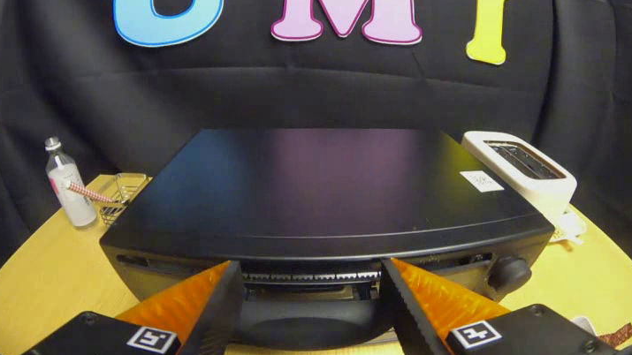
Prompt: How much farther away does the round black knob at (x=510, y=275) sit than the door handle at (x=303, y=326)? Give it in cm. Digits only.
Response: 4.3

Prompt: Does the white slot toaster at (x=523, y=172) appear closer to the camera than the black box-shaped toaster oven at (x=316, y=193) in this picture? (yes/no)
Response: No

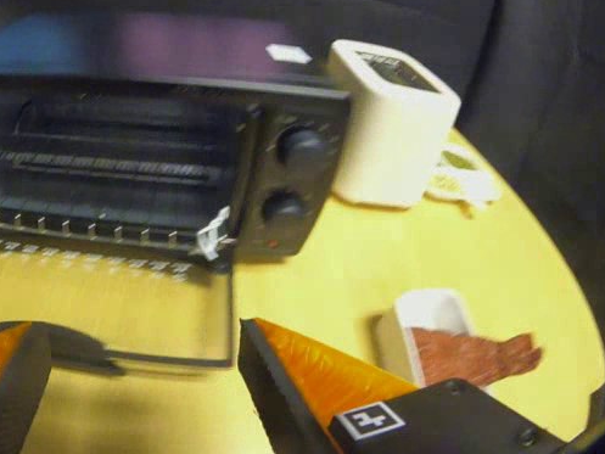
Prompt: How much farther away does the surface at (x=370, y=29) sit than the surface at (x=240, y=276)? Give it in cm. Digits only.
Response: 43.0

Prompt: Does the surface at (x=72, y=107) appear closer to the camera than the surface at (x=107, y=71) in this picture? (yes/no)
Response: No

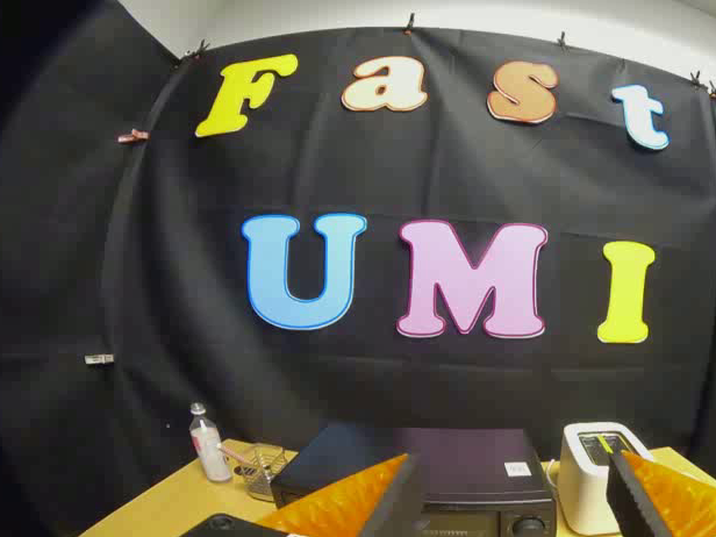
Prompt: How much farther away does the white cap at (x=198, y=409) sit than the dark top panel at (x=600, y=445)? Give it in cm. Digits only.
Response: 21.2

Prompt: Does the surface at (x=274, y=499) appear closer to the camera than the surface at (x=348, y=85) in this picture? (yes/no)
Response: Yes

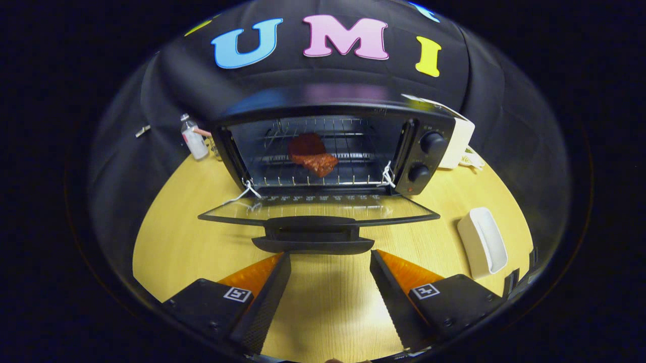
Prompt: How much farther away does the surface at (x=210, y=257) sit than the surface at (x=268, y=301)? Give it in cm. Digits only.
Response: 14.3

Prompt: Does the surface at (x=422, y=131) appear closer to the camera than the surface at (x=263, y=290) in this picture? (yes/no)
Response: No

